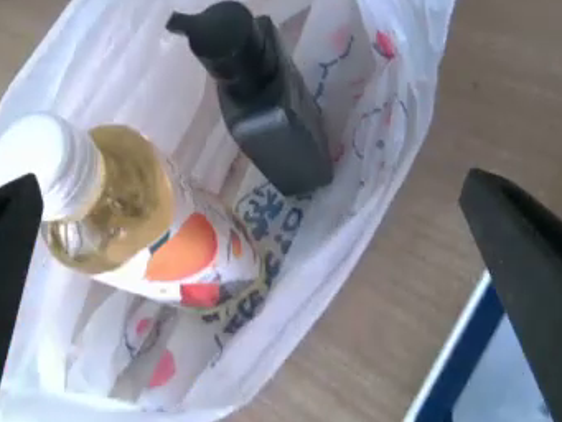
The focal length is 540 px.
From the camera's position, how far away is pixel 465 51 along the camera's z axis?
0.36 meters

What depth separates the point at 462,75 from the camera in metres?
0.35

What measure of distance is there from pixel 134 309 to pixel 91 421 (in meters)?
0.09

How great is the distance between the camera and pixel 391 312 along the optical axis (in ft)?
1.03

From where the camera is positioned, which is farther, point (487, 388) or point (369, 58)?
point (369, 58)

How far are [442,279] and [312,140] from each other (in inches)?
4.17

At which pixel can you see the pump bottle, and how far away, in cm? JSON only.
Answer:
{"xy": [254, 98], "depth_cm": 26.5}

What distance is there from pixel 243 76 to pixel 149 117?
0.349ft

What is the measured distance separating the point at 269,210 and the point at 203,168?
0.190 feet

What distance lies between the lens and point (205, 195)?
0.27 metres

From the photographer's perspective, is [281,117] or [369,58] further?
[369,58]

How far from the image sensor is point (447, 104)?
1.148 feet

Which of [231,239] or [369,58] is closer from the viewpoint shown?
[231,239]

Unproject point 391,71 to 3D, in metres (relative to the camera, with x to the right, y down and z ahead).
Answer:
(0.065, -0.085, 0.340)

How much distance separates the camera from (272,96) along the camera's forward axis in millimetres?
263

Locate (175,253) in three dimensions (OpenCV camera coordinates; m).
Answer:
(-0.049, 0.019, 0.245)

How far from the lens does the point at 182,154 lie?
371 mm

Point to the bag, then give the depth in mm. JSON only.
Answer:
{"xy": [74, 403], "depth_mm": 289}

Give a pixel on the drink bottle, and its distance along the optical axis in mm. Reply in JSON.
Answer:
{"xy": [124, 221], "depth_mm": 213}

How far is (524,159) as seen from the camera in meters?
0.33
